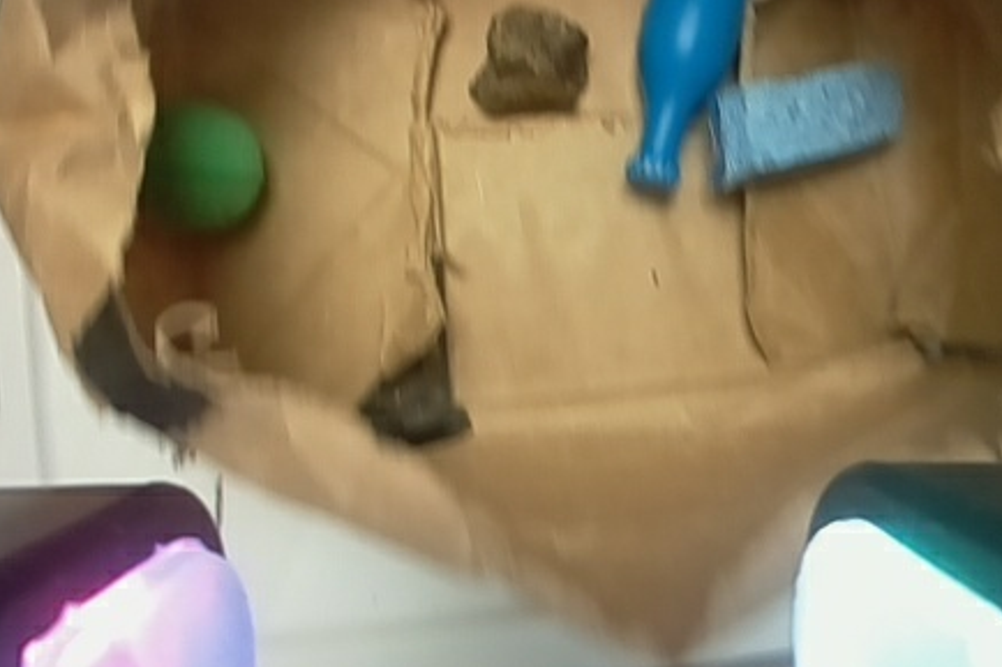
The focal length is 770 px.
I need to know which is nearer the camera, the brown paper-lined basin at x=49, y=141 or the green ball at x=206, y=167.
Answer:
the brown paper-lined basin
What's the depth of the light blue sponge at x=806, y=125 in this frame (centimeters)?
Answer:
24 centimetres
What's the distance between the blue bottle at x=689, y=3 and the brown paper-lined basin at x=49, y=141 (centimeters)?
Answer:
19 centimetres
Measure how far the light blue sponge at x=806, y=125 and the rock at x=532, y=61 are from each other. I need it in centimeters.
Answer:
9 centimetres
What width must the gripper clear to close on the light blue sponge at x=806, y=125 (centimeters)?
Answer:
3 centimetres
